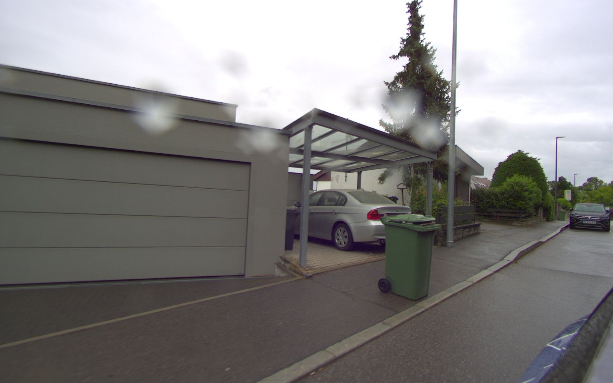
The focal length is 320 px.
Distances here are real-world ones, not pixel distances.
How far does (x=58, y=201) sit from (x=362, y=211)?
554 cm

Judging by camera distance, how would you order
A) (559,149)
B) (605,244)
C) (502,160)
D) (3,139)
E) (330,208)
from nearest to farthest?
(3,139)
(330,208)
(605,244)
(502,160)
(559,149)

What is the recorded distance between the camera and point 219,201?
6009 millimetres

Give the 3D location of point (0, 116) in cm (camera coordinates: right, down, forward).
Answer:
(-451, -103, 473)

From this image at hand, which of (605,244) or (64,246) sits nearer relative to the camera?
(64,246)

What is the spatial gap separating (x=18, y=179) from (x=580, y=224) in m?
24.6

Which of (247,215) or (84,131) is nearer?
(84,131)

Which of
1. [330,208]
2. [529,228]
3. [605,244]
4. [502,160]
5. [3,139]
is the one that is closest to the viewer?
[3,139]

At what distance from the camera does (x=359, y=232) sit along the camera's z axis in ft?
22.6

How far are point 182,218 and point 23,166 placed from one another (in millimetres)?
2434

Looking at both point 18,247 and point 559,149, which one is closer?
point 18,247

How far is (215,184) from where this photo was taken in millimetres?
5992

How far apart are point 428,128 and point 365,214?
6.17m

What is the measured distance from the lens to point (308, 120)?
5.75 metres

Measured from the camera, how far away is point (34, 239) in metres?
4.87

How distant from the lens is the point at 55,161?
4999mm

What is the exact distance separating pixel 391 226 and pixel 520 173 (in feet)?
69.3

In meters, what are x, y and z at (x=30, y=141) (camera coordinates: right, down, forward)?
(-4.19, -0.68, 4.89)

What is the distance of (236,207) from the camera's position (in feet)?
20.1

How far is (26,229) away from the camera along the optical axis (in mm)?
4846

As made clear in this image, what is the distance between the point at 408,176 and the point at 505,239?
11.5 feet

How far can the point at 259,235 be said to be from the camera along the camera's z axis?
6216 millimetres

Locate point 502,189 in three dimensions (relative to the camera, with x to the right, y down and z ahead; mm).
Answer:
(11167, 86, 17664)
